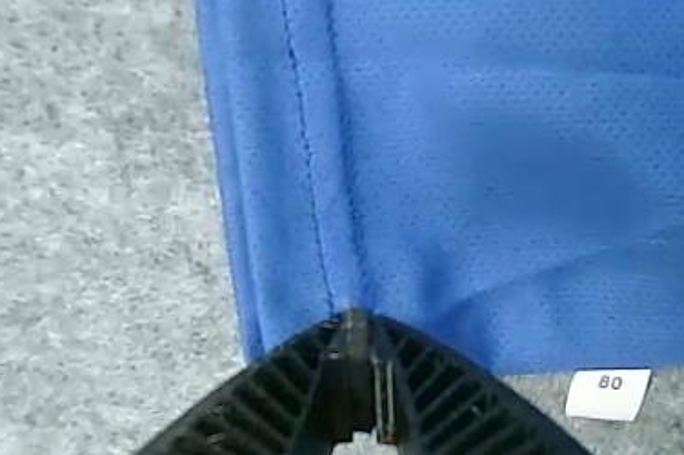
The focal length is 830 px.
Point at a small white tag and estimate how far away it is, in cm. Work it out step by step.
Location: (610, 395)
Edges: (568, 395), (644, 395)
Size in the image = 644 − 568 = 76 px
Real size ≈ 1.5 cm
Distance = focal length × real size / size in the image = 830 × 1.5 / 76 = 16.4 cm
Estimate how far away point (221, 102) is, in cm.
14.2
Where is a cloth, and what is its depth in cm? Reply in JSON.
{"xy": [604, 64], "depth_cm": 13.9}
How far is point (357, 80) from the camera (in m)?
0.141
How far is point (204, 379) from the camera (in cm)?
16.6
